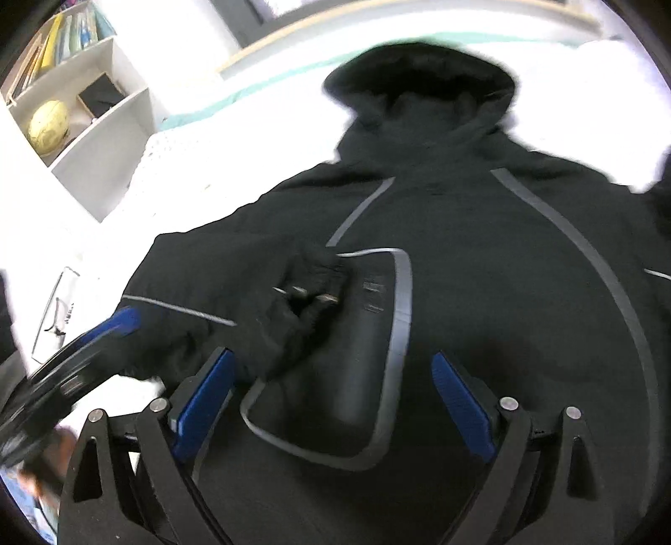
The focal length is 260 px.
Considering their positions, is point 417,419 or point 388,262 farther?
point 388,262

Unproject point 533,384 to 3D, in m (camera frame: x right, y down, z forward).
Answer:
(0.104, 0.054, 0.096)

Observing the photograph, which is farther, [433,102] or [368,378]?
[433,102]

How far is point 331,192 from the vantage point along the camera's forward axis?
22.9 cm

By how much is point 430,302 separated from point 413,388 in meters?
0.051

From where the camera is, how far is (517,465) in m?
0.038

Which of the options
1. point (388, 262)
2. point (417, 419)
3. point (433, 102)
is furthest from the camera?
point (433, 102)

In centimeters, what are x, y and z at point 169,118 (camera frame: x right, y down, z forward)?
(-72.6, -72.4, 80.2)

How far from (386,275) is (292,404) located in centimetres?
10.1

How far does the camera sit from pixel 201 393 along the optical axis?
73 mm

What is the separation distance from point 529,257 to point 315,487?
0.615 ft

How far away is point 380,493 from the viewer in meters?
0.094

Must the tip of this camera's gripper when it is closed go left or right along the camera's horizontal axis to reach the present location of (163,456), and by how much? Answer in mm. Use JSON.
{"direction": "left", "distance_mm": 43}

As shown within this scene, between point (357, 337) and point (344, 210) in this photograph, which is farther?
point (344, 210)

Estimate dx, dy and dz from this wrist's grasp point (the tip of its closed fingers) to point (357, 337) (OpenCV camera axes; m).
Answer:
(0.014, -0.003, 0.023)

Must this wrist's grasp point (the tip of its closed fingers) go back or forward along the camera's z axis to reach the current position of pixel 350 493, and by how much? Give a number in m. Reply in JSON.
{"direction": "back", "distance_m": 0.031}

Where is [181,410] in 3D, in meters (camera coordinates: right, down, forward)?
(-0.046, 0.040, 0.062)

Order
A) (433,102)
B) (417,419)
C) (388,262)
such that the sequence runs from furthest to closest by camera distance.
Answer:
(433,102) > (388,262) > (417,419)

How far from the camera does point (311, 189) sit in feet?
0.782

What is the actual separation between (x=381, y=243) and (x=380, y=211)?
0.110 feet

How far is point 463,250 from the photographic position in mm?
153

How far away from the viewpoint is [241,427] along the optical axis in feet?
0.461

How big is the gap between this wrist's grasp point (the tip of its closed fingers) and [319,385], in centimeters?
2.9

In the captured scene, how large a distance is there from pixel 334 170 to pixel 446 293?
0.528 feet

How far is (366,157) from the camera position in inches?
9.13

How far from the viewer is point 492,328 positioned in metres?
0.121

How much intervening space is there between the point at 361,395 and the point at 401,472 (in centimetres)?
5.0
